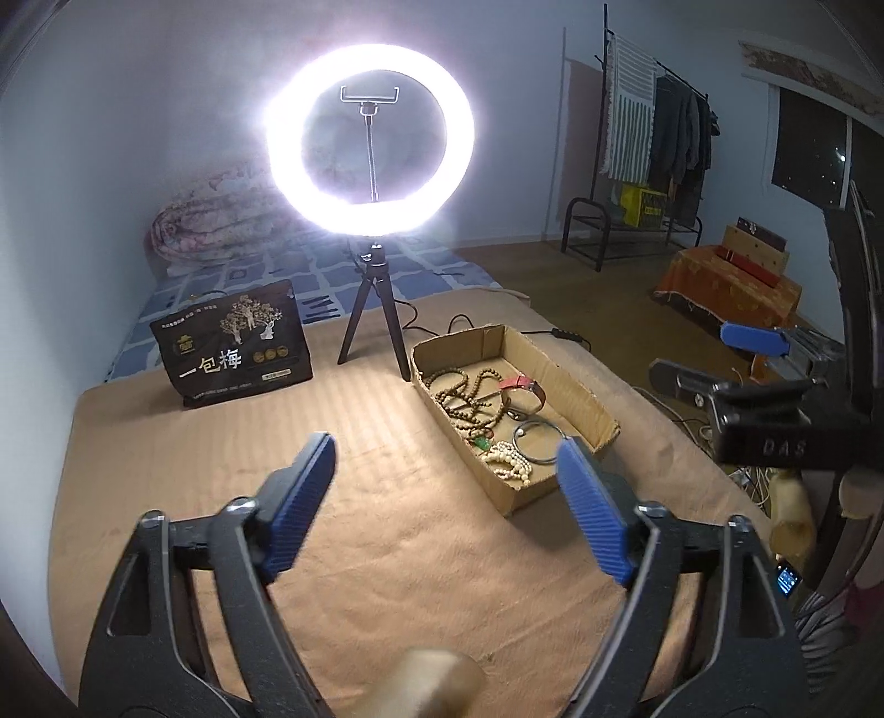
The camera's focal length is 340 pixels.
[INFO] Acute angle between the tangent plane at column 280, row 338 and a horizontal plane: 72°
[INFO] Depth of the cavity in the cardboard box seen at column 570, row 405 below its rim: 58 mm
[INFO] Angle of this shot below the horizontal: 37°
